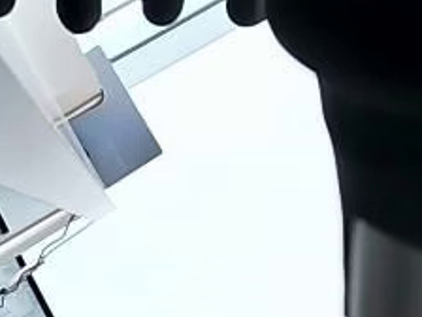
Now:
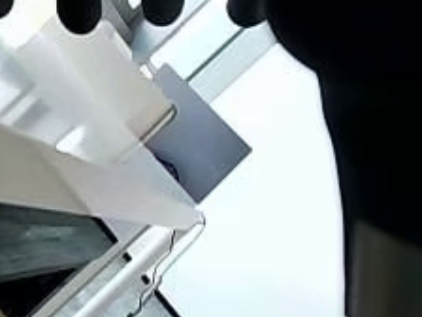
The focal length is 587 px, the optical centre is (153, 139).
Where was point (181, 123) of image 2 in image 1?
[104, 109]
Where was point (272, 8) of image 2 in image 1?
on the gripper
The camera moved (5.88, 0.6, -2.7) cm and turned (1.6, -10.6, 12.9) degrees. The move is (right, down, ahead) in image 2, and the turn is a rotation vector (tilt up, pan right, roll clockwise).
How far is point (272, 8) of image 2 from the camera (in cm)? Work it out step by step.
Match in image 1: it moves with the camera, so can't triangulate
Depth by eye ≈ 6.4 cm
